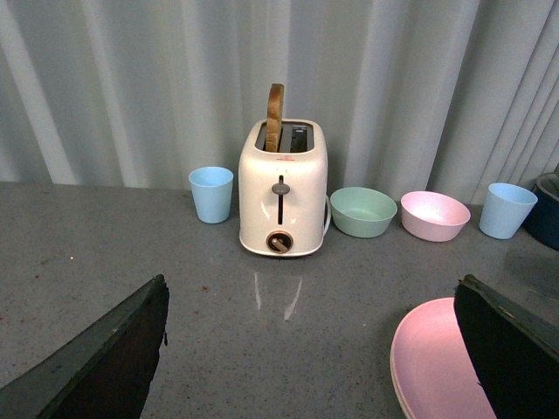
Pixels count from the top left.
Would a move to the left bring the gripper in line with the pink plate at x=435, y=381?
No.
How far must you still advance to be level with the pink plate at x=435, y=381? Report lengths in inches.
6.2 inches.
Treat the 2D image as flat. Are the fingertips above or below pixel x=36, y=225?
Below.
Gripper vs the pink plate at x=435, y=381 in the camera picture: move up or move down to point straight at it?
Down.
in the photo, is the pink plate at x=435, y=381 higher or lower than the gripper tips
Lower.
